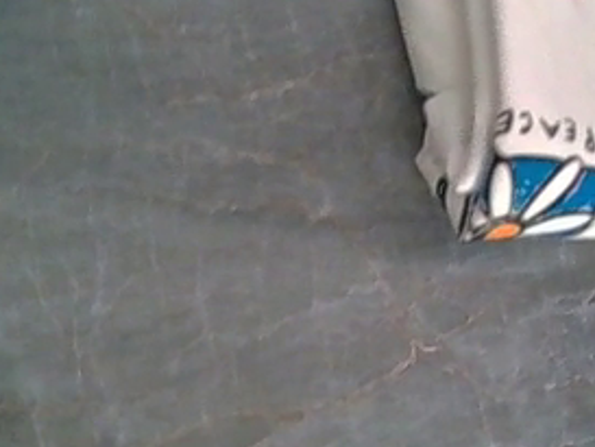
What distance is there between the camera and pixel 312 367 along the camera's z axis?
330 mm

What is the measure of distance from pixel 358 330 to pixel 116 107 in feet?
0.408

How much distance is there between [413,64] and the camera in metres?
0.365

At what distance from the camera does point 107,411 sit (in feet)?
0.992

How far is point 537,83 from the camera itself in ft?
1.032

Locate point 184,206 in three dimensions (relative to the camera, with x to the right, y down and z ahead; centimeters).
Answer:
(-4.1, -0.7, 32.5)

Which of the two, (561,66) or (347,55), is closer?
(561,66)

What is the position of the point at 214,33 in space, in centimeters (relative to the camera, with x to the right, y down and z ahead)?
(-3.2, -7.5, 34.3)

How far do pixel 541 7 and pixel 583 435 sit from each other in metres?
0.184

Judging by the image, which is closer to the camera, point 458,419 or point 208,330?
point 208,330

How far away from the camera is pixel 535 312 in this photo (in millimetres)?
368

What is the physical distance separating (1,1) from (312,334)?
0.166m

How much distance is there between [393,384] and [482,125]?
10.8 cm

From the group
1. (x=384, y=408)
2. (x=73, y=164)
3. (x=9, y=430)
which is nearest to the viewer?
(x=9, y=430)

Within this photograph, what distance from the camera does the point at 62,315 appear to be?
11.96 inches

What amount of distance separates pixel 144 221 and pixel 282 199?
0.054 metres

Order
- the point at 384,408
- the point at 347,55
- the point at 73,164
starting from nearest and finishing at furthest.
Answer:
the point at 73,164, the point at 384,408, the point at 347,55

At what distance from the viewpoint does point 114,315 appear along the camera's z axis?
0.310 meters

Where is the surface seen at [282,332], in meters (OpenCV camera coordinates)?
(-0.005, 0.041, 0.328)

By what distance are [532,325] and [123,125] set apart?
0.622ft

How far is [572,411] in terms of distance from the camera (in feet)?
1.194

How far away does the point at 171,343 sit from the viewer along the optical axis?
12.36 inches
